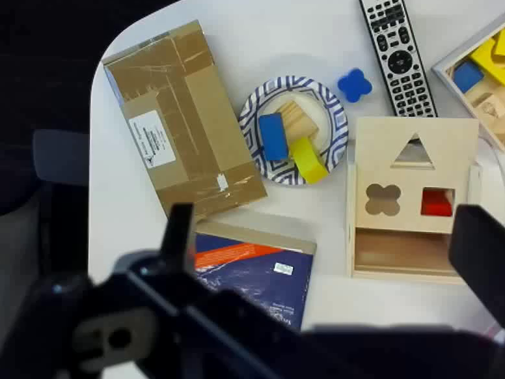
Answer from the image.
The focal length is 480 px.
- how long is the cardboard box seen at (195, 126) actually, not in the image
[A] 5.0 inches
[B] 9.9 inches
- [B] 9.9 inches
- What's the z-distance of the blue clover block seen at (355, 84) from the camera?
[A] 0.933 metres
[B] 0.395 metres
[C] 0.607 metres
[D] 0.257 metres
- [C] 0.607 metres
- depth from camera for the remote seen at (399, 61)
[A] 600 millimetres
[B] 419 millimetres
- [A] 600 millimetres
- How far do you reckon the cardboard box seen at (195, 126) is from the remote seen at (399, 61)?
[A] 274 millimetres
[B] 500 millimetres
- [A] 274 millimetres
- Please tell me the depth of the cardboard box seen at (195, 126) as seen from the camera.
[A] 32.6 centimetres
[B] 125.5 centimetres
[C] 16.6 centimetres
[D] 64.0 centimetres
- [D] 64.0 centimetres
